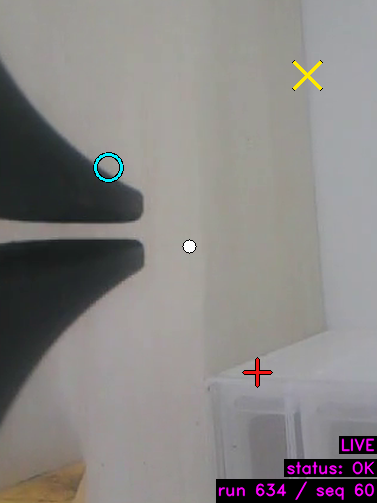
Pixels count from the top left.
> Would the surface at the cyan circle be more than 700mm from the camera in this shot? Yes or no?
no
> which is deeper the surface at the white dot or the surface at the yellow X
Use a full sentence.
Measured from the camera, the farther of the surface at the white dot and the surface at the yellow X is the surface at the yellow X.
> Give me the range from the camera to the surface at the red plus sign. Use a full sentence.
The distance between the lens and the surface at the red plus sign is 462mm.
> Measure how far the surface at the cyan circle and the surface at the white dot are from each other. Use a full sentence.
Between the surface at the cyan circle and the surface at the white dot, the distance is 98mm.
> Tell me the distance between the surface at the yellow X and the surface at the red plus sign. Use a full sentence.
The surface at the yellow X and the surface at the red plus sign sit about 358mm from each other.
